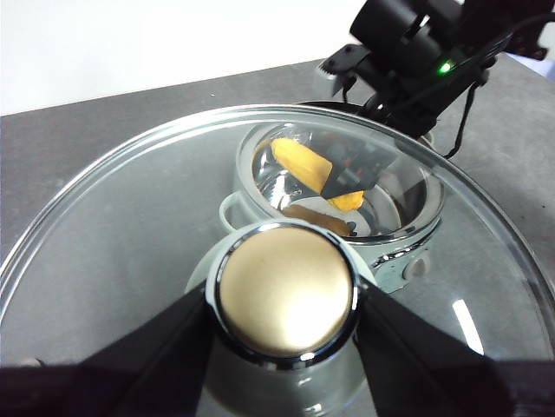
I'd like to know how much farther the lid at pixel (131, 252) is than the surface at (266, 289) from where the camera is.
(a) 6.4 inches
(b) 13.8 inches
(b)
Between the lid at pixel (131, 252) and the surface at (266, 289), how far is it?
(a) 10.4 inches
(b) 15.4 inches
(b)
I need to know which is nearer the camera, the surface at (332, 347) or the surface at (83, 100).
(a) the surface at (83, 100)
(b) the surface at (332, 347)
(b)
